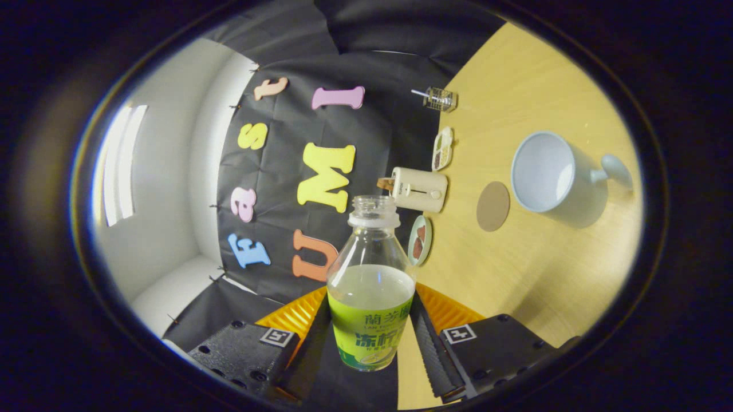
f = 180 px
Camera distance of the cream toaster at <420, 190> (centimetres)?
49.9cm.
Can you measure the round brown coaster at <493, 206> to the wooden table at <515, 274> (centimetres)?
16.3cm.
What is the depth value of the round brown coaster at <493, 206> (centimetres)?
30.4cm.
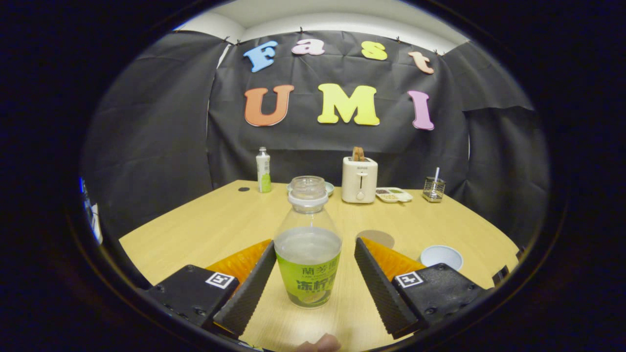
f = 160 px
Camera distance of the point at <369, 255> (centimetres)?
10.8cm.
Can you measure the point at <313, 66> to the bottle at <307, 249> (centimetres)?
108.4cm.
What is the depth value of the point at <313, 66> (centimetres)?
74.2cm.
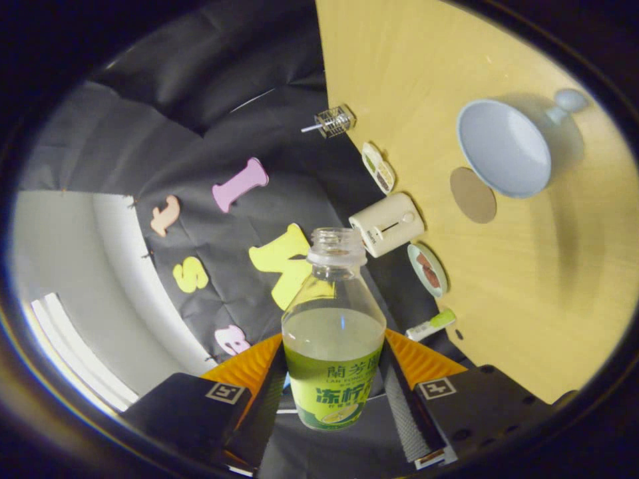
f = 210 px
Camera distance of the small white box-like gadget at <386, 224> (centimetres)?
46.4cm.
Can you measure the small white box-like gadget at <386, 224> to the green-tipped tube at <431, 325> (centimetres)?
38.3cm.
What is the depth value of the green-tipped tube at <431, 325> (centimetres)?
52.4cm.
